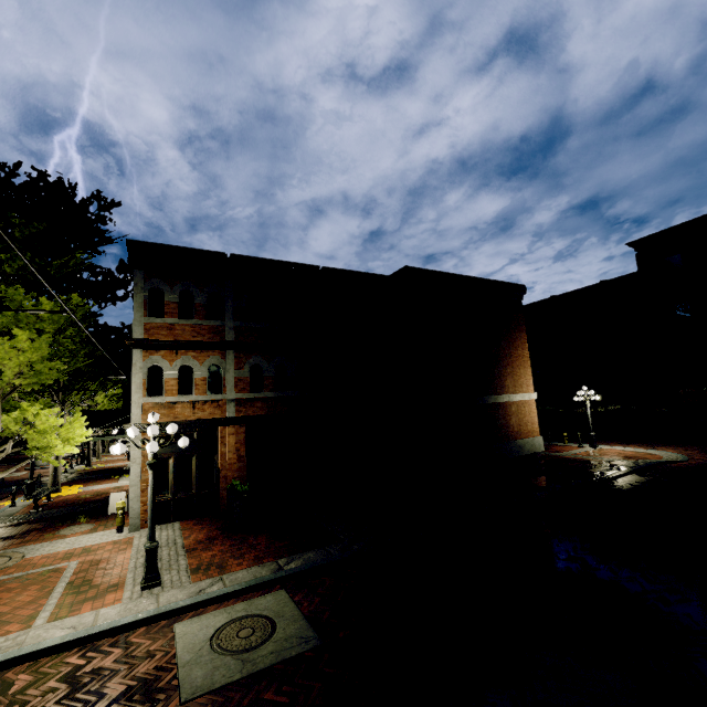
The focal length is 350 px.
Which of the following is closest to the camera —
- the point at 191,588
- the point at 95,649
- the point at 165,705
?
the point at 165,705

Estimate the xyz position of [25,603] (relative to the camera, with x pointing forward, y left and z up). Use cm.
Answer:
(728, 674, -515)

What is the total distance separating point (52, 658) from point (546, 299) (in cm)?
4383

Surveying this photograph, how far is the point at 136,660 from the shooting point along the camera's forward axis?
18.2 feet

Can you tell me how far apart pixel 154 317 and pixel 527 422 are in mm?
20408

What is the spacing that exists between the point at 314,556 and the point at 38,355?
30.5 feet

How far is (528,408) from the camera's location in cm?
2159

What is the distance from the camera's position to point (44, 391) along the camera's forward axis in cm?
1556

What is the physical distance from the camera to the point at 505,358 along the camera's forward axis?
21.3 metres

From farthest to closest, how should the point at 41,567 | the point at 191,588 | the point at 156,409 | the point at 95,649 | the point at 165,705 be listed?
1. the point at 156,409
2. the point at 41,567
3. the point at 191,588
4. the point at 95,649
5. the point at 165,705

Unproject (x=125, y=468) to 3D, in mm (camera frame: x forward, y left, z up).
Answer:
(25141, 16224, -8210)

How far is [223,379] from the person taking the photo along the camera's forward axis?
13359mm

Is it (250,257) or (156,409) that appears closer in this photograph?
(156,409)

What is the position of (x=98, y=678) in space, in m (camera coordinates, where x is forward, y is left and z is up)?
(5.21, 3.75, -4.80)

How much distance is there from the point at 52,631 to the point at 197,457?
258 inches

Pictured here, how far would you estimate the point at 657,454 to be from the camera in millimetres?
18578

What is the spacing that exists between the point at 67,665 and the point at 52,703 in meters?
0.82

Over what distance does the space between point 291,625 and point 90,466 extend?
93.6 feet

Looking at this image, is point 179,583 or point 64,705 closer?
point 64,705

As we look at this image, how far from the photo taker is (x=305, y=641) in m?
5.71

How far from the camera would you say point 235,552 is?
9164mm

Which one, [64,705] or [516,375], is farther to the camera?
[516,375]

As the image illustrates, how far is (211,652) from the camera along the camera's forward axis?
18.4 feet
